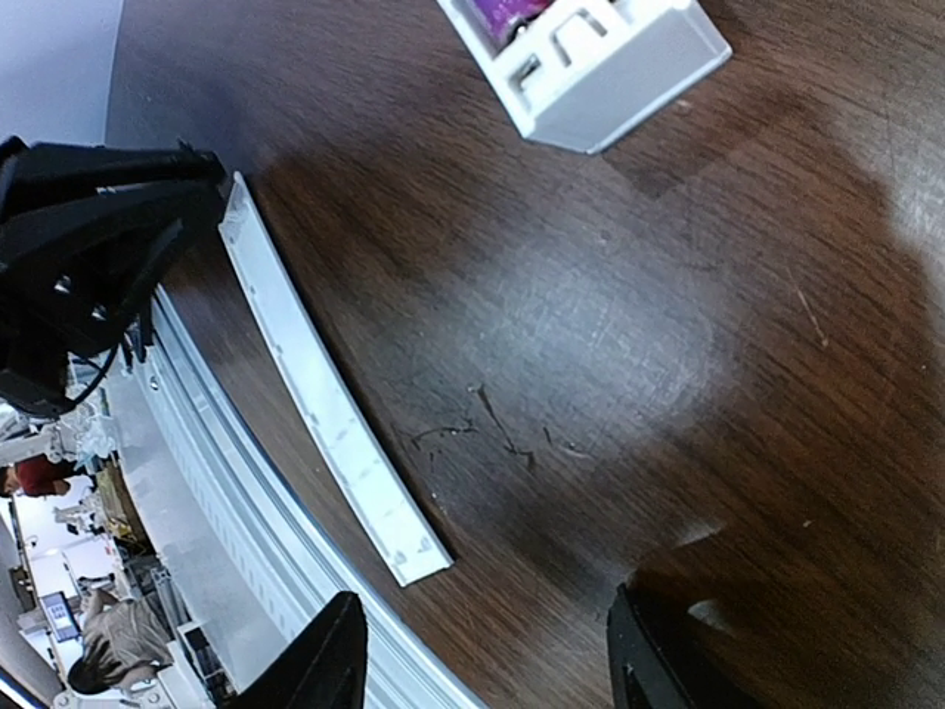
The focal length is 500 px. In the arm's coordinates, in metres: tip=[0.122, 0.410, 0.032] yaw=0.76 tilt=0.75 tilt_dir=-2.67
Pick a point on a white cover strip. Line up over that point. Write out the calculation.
White cover strip: pixel (381, 502)
Spot straight below the gripper: (544, 575)
Error right in the image ~ -0.054 m
Error up in the image ~ 0.001 m
Image right, in the arm's axes = (cos(yaw), sin(yaw)) = (cos(0.76), sin(0.76)) = (0.725, 0.689)
Image up, in the arm's axes = (-sin(yaw), cos(yaw)) = (-0.689, 0.725)
Move = error right * image right + error up * image up = -0.054 * (0.725, 0.689) + 0.001 * (-0.689, 0.725) = (-0.040, -0.036) m
Goal = tip + move = (0.122, 0.410) + (-0.040, -0.036) = (0.082, 0.374) m
Distance to move = sqrt((-0.040)**2 + (-0.036)**2) = 0.054 m
Already lined up (within 0.02 m)? 0.054 >= 0.02, so no
